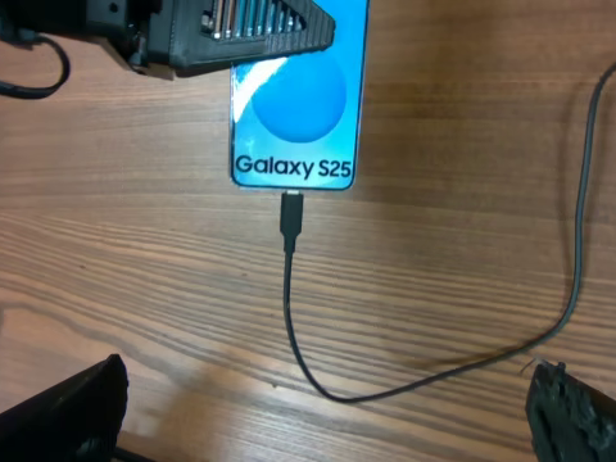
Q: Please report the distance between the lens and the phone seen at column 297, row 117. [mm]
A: 216 millimeters
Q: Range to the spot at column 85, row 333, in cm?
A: 45.7 centimeters
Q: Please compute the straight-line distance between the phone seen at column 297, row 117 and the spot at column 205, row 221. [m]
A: 0.197 meters
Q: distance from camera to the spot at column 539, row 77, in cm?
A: 26.9 centimeters
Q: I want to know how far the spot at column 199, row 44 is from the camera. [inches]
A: 7.0 inches
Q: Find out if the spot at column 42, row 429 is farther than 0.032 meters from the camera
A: yes
